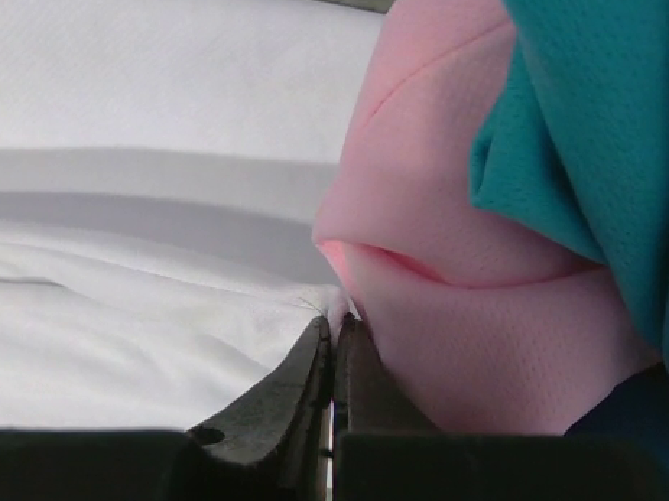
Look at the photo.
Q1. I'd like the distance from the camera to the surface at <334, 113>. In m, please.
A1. Around 0.177 metres

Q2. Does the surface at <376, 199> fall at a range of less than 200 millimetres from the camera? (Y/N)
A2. Y

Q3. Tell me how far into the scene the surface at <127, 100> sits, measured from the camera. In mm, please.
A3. Around 185 millimetres

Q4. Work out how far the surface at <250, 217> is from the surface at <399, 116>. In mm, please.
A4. Around 110 millimetres

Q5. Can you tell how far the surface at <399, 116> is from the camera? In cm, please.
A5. Around 10.0 centimetres

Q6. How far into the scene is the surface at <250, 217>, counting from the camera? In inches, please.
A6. Around 7.9 inches

